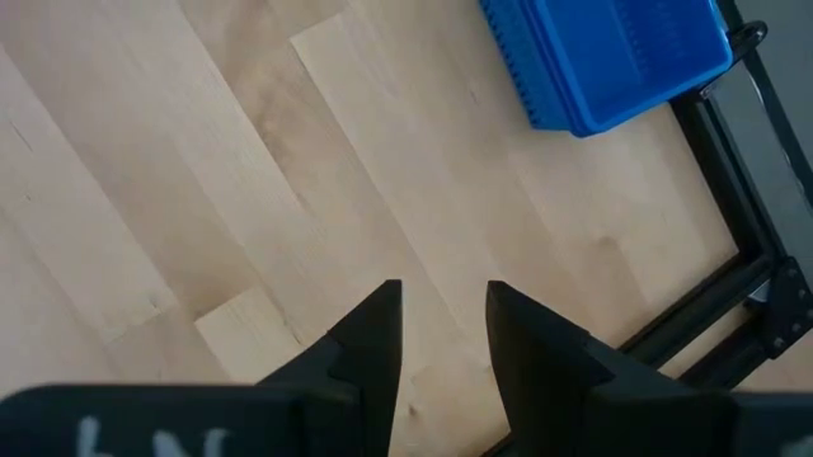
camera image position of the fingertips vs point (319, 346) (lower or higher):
higher
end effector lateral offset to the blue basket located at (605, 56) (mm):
right 134
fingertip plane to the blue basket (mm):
224
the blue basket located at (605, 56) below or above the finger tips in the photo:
above
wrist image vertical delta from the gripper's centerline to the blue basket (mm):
up 69
